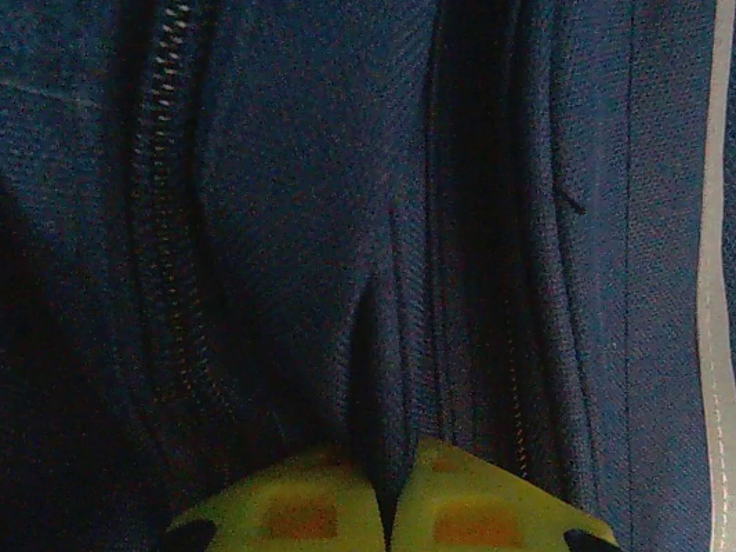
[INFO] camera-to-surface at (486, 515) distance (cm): 7
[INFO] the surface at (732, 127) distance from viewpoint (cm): 10
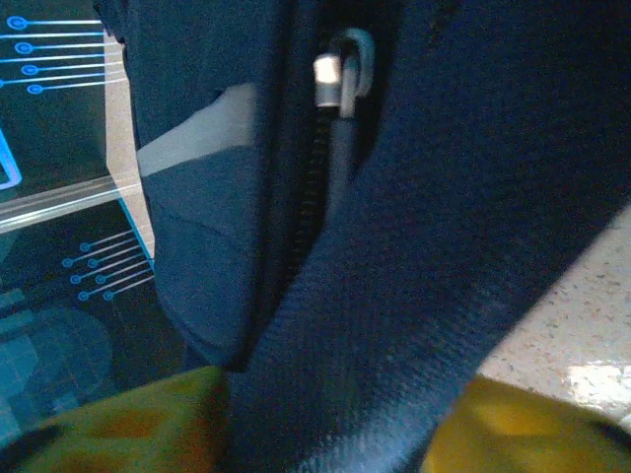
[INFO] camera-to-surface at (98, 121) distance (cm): 62
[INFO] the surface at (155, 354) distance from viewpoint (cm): 78
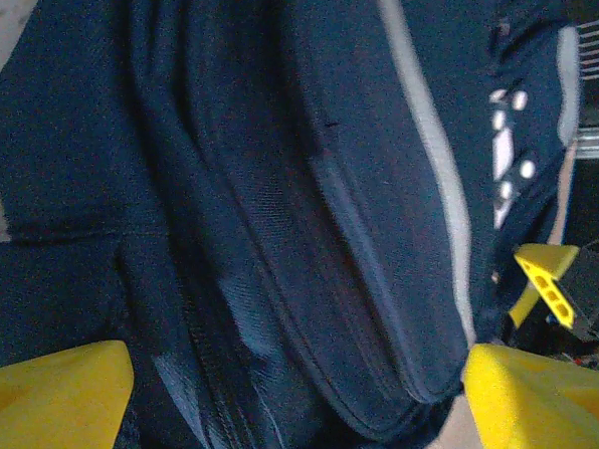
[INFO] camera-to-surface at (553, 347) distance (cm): 32
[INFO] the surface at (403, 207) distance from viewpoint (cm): 16
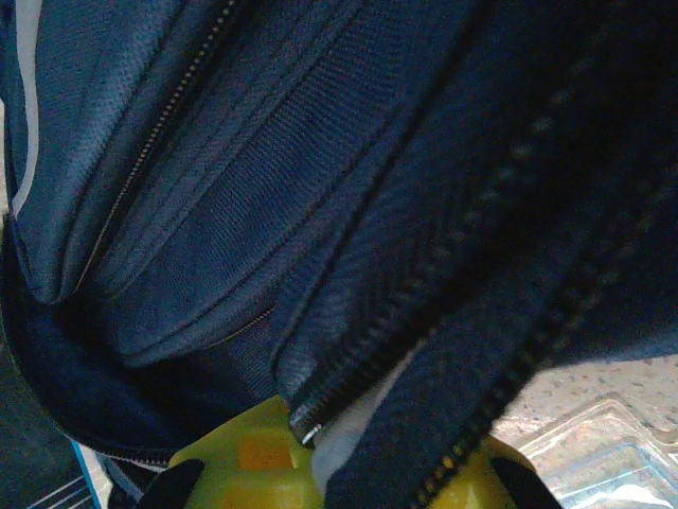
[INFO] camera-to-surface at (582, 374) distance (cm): 14
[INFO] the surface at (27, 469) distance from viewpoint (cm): 64
